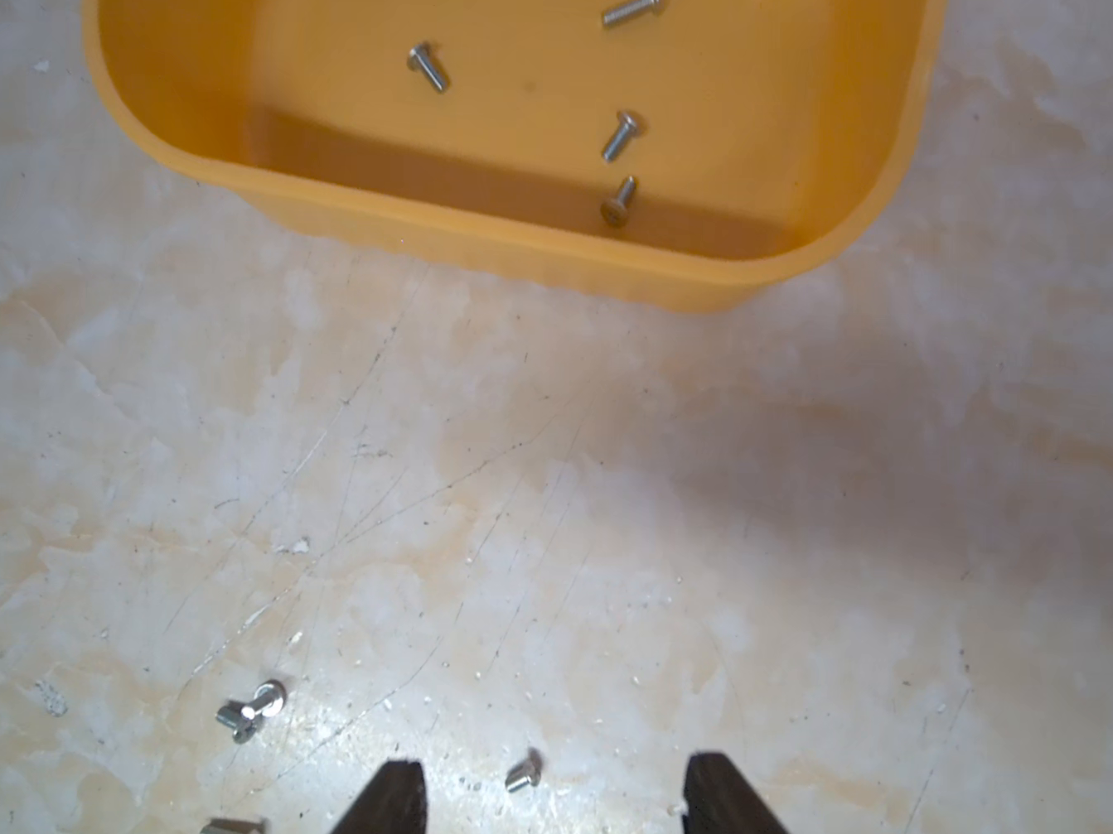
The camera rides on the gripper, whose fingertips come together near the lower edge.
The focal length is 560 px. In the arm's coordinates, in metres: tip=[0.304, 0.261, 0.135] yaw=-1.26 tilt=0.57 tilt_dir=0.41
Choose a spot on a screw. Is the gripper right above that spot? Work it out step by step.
Screw: at (423, 63)
Where the gripper would land: (568, 660)
Error right in the image ≈ -0.057 m
Error up in the image ≈ 0.219 m
Image right, in the arm's axes = (cos(yaw), sin(yaw)) = (cos(-1.26), sin(-1.26)) = (0.306, -0.952)
Image up, in the arm's axes = (-sin(yaw), cos(yaw)) = (0.952, 0.306)
Move = error right · image right + error up · image up = -0.057 · (0.306, -0.952) + 0.219 · (0.952, 0.306) = (0.191, 0.121) m
Target = tip + move = (0.304, 0.261) + (0.191, 0.121) = (0.495, 0.382) m
Length of the move = √(0.191² + 0.121²) = 0.226 m
Lined up (within 0.02 m)? 0.226 ≥ 0.02, so no
